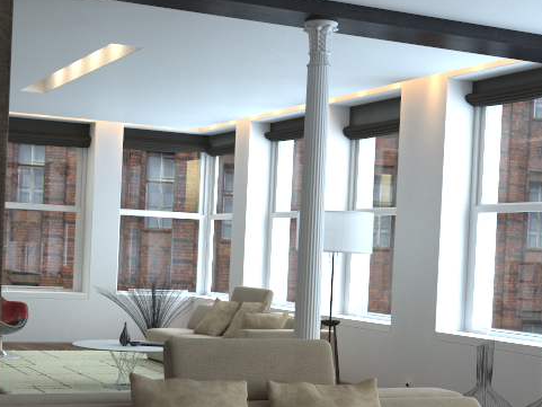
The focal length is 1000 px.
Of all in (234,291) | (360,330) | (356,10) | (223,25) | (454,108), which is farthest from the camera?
(234,291)

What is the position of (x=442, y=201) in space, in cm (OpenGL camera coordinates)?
(156, 1, -938)

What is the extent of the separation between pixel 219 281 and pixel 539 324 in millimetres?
6214

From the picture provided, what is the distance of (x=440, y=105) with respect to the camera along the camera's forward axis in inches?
374

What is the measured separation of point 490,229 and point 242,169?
173 inches

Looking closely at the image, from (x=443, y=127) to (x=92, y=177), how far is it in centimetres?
566

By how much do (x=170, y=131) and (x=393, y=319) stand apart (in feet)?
18.0

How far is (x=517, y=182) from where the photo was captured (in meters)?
9.07

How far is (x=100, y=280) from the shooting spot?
1342cm

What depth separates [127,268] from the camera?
14.0 meters

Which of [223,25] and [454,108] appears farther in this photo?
[454,108]

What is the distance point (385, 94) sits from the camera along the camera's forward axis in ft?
34.2

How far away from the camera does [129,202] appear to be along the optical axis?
14029mm

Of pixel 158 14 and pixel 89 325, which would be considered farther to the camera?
pixel 89 325

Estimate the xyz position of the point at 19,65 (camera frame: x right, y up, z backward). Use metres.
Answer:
(-2.38, 1.31, -9.40)

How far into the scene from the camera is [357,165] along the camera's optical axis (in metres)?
11.3

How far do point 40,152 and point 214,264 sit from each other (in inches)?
116

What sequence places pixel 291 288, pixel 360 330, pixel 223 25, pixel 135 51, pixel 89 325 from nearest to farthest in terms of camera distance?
pixel 223 25 → pixel 135 51 → pixel 360 330 → pixel 291 288 → pixel 89 325

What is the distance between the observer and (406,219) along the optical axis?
9.83 meters

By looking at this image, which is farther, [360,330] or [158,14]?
[360,330]

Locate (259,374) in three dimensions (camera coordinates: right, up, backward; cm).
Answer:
(-5, -73, -423)

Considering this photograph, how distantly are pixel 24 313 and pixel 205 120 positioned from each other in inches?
136

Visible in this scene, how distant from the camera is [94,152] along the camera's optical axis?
1345cm
